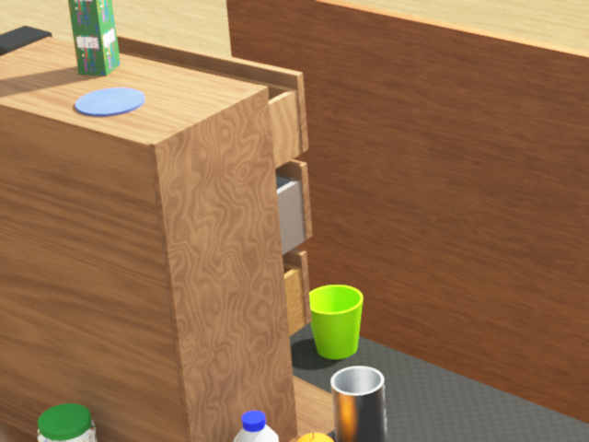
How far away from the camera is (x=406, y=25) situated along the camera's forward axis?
91.51 inches

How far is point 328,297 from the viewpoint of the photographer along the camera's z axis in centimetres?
232.5

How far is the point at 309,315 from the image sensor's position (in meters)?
2.111

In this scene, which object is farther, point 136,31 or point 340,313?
point 136,31

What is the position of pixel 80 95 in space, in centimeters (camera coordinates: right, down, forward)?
(-27.2, -16.0, 191.1)

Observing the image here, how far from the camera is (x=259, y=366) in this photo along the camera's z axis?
2011mm

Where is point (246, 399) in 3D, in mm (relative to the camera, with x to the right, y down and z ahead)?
(-64, 237, 2004)

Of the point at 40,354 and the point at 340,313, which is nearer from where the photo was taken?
the point at 40,354

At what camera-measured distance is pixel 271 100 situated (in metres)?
1.945

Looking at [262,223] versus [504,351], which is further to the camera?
[504,351]

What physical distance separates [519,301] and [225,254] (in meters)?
0.661

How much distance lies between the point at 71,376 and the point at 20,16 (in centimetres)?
441.0

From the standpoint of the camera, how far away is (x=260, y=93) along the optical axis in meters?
1.880

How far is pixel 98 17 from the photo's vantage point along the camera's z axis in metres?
1.931

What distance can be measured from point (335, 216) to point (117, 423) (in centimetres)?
71.6

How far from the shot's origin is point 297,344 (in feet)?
7.681

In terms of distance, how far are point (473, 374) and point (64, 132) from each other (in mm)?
962
